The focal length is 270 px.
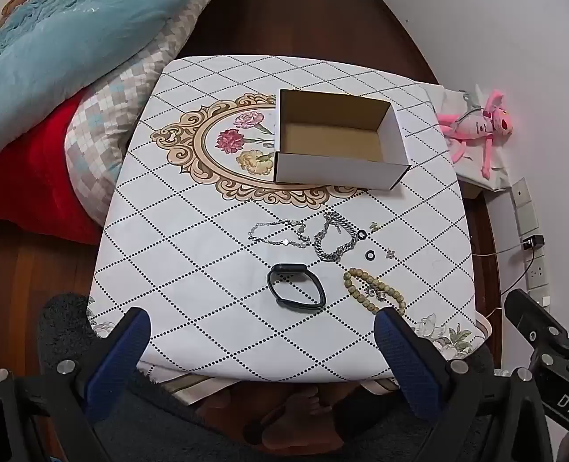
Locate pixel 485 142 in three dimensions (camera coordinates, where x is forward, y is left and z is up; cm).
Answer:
(73.0, -72.2, 30.6)

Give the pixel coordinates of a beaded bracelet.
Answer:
[373,291]

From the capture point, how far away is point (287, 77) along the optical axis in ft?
1.510

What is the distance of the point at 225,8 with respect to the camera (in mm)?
1316

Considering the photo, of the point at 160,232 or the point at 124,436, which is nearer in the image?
the point at 124,436

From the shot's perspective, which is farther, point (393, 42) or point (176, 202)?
point (393, 42)

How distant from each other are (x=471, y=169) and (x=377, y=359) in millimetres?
765

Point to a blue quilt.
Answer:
[59,39]

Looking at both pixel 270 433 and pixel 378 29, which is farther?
pixel 378 29

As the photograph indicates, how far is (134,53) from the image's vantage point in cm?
43.6

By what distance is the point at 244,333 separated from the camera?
307mm

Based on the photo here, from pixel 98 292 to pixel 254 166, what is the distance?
0.288 m

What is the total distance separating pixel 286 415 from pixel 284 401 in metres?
0.089

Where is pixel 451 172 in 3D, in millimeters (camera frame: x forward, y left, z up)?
(416, -303, 104)

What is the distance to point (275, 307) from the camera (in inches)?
12.65

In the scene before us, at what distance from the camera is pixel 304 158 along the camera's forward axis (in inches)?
12.62

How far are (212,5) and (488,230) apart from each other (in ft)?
6.691

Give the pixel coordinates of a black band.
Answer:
(296, 285)

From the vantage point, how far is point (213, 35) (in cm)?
117.7

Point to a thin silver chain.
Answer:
(280, 232)

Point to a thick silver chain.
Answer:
(331,240)

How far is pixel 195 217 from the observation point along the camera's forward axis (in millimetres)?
352

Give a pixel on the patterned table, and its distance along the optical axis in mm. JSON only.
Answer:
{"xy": [213, 261], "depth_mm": 334}
